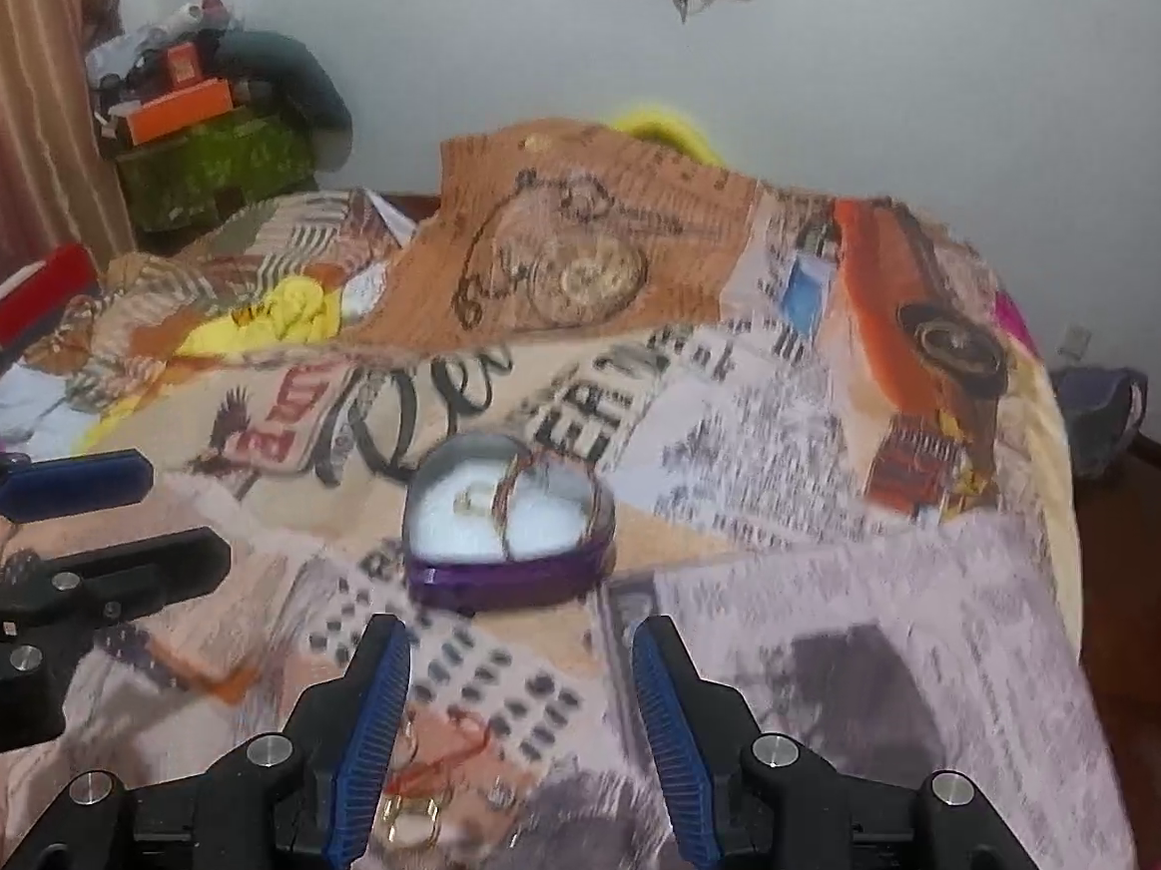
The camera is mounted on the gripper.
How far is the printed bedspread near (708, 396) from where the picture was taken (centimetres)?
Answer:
38.3 centimeters
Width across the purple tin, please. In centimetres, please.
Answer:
9.6 centimeters
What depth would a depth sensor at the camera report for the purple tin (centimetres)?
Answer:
28.6 centimeters
